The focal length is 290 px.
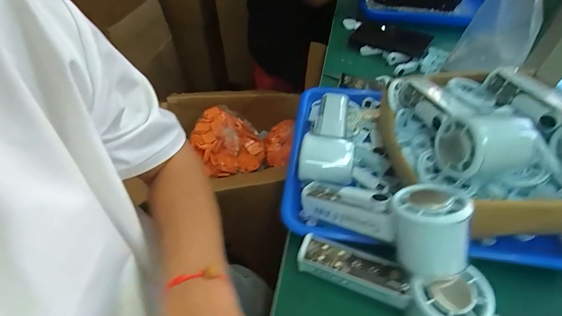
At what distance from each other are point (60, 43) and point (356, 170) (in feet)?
0.984

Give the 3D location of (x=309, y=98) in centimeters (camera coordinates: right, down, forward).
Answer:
(4.3, -9.1, 44.9)

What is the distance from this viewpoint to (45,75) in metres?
0.175

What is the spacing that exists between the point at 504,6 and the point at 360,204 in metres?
0.364

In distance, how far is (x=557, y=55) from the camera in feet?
1.322

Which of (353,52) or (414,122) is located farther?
(353,52)

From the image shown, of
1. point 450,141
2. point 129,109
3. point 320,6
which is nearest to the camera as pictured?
point 129,109

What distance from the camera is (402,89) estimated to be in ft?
1.200

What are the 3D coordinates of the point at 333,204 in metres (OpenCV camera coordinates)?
(0.053, 0.046, 0.292)

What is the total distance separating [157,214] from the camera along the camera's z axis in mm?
282

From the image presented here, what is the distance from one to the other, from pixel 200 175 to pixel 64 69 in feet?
0.508

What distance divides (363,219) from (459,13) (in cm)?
56.9

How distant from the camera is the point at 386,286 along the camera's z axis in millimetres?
252

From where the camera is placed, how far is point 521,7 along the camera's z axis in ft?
1.225

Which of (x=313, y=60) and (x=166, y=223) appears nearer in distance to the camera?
(x=166, y=223)

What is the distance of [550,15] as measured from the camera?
0.460 metres

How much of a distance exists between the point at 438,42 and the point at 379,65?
11.1 centimetres

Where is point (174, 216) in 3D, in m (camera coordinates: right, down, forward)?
(-0.101, 0.055, 0.279)

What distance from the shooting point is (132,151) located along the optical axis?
0.834 feet

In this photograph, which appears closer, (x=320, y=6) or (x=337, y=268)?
(x=337, y=268)

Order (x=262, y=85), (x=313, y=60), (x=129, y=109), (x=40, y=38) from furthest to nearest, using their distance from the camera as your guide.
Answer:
(x=262, y=85) → (x=313, y=60) → (x=129, y=109) → (x=40, y=38)

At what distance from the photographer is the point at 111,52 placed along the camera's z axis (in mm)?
222

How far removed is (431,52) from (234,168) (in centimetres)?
47.3
